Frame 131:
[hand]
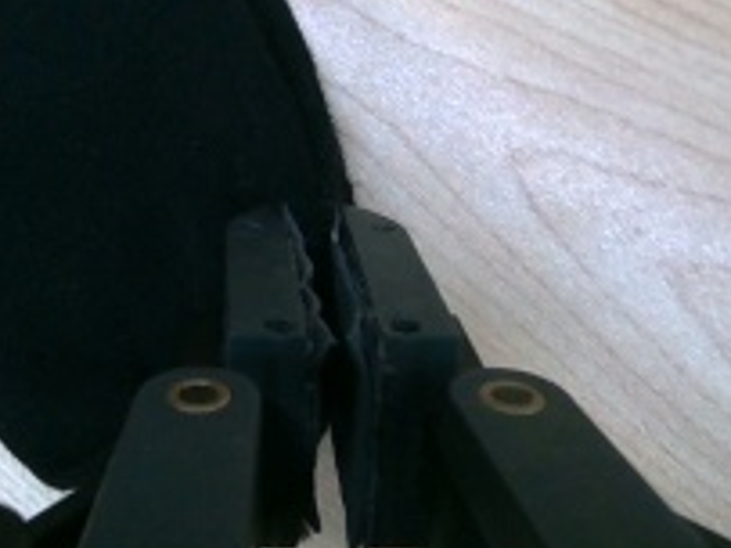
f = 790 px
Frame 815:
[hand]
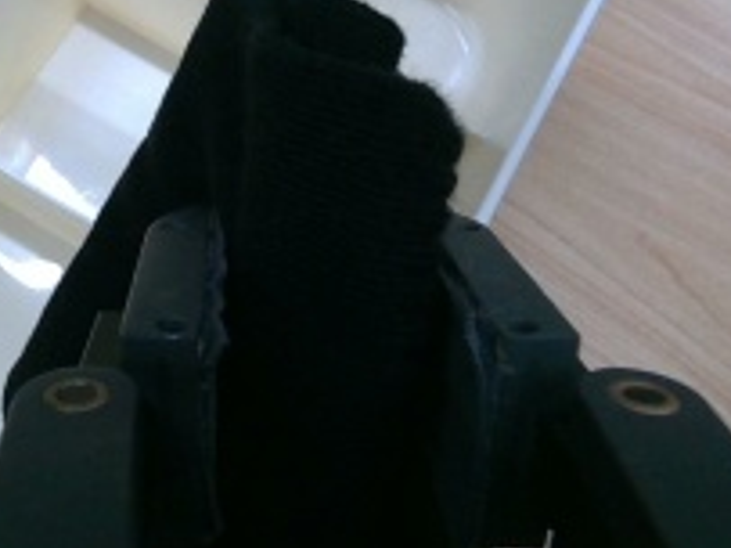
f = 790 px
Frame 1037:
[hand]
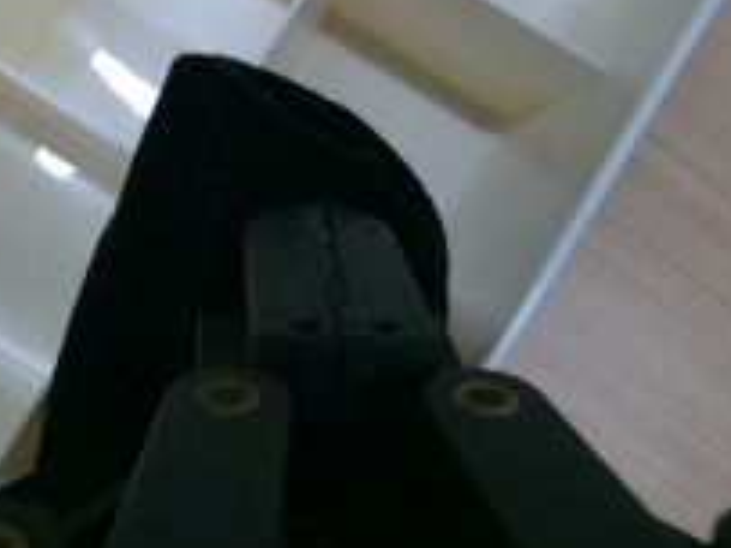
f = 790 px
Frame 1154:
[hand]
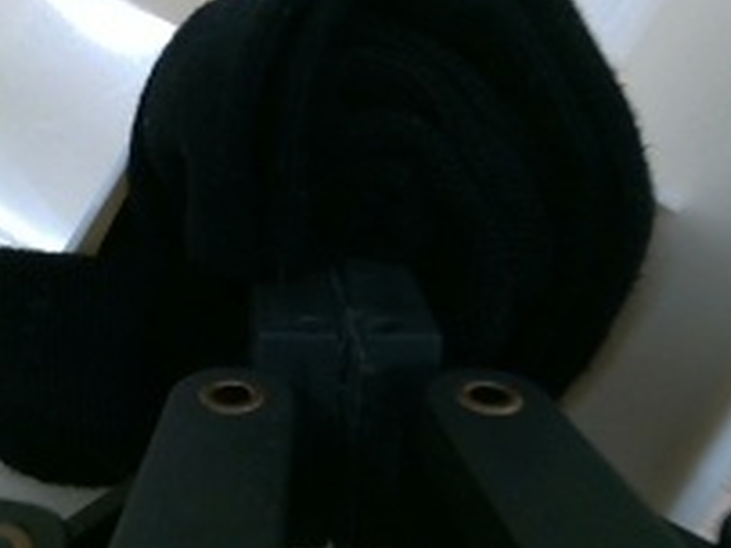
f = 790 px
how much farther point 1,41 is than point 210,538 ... 0.07 metres
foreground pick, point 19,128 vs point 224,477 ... point 224,477
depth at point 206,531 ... 0.06 metres
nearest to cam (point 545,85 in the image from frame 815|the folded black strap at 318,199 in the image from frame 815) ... the folded black strap at 318,199 in the image from frame 815
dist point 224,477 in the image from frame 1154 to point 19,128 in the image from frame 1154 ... 0.10 metres
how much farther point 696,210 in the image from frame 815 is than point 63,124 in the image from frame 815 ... 0.04 metres
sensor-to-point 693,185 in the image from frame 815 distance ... 0.25 metres
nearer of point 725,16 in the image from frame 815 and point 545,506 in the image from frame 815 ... point 545,506 in the image from frame 815
